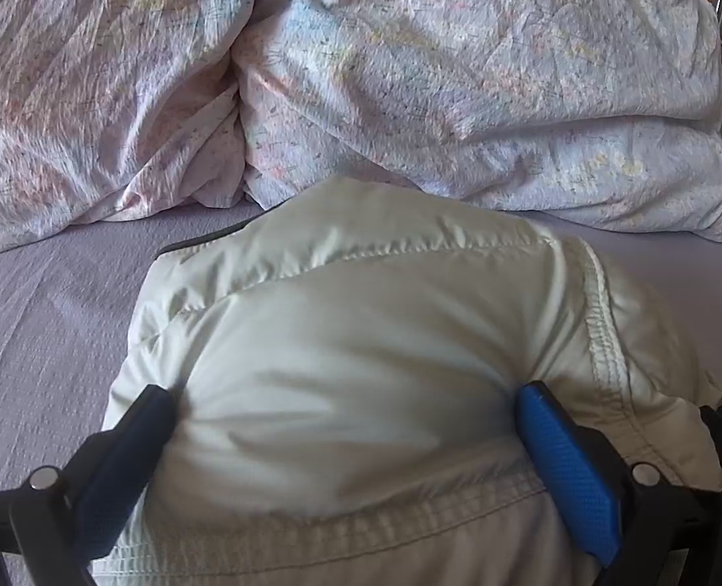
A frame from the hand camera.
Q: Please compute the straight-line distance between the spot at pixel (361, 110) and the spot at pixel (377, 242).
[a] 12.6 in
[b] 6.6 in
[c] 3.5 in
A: b
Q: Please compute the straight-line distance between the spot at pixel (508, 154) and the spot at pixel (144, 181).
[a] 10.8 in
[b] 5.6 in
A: a
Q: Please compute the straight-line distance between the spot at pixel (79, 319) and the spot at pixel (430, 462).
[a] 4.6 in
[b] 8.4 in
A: b
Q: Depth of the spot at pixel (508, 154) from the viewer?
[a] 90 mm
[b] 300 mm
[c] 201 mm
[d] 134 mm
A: b
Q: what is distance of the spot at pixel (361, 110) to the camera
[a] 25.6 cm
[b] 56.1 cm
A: a
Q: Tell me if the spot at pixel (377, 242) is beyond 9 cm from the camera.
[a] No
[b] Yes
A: b
